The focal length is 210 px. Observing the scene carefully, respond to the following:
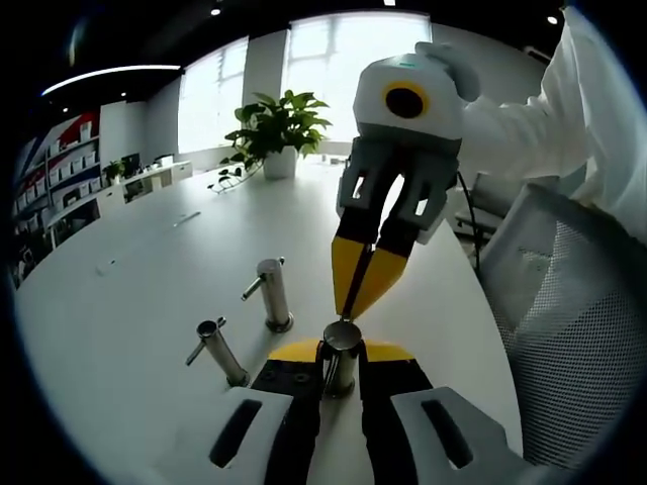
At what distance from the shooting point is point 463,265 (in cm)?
28.4

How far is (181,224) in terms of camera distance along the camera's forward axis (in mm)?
370

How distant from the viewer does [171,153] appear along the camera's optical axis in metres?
2.956

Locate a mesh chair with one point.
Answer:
[566,302]

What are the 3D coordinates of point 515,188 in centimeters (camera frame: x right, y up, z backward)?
(145.6, 47.6, -124.5)

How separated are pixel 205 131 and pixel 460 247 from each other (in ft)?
12.631

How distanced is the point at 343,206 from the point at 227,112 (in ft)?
11.400

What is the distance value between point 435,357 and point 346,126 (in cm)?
249.7

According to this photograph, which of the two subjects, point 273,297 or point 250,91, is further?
point 250,91

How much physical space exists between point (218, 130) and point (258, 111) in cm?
286.2

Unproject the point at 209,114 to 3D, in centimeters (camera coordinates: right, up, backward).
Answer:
(-205.8, 214.3, -252.2)

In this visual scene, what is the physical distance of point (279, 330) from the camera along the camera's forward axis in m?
0.174

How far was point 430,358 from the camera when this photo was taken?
152 mm

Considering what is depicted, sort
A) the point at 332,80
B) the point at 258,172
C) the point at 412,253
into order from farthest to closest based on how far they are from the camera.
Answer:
the point at 332,80, the point at 258,172, the point at 412,253

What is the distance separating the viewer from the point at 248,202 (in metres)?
0.500

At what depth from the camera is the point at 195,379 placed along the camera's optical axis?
0.381 feet

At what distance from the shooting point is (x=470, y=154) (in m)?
0.160

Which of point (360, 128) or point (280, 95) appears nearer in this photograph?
point (360, 128)
